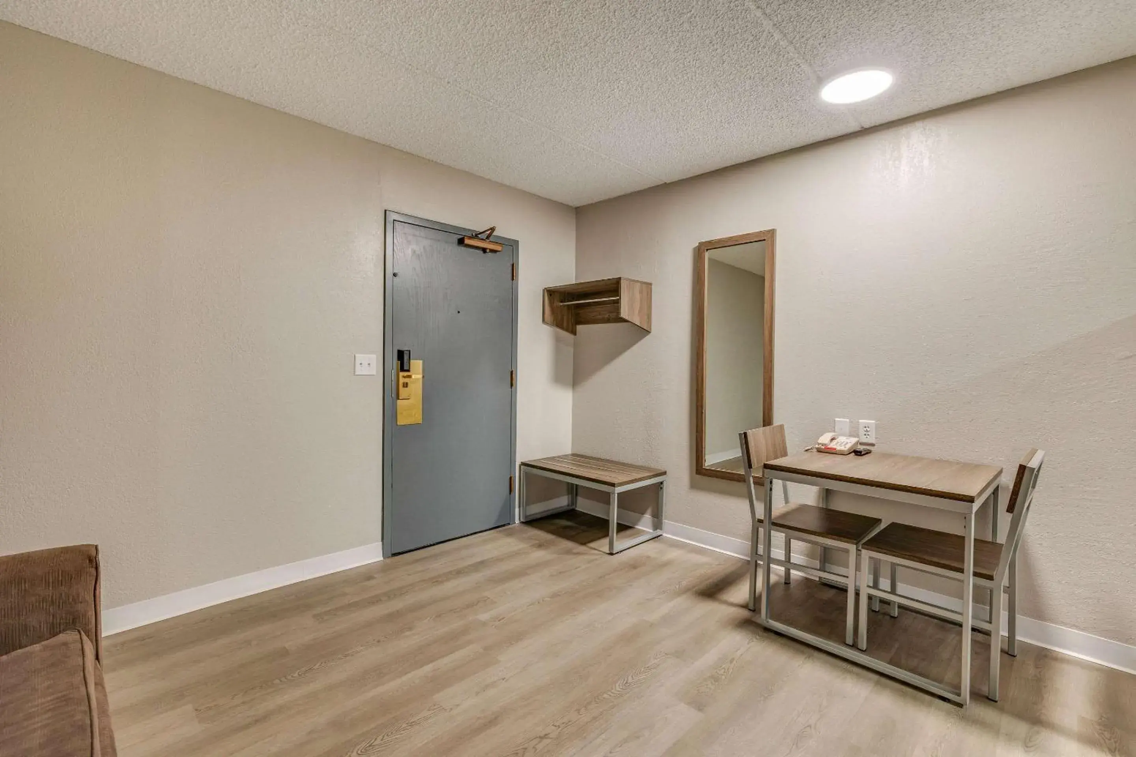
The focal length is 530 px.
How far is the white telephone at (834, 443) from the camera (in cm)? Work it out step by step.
Edges: (817, 440), (857, 447)
Actual size parallel to the image plane ≈ 19.8 cm
Size in pixels = √((857 - 817)² + (447 - 440)²) = 41 px
Depth = focal length · actual size / size in pixels = 530 · 19.8 / 41 = 256.0 cm
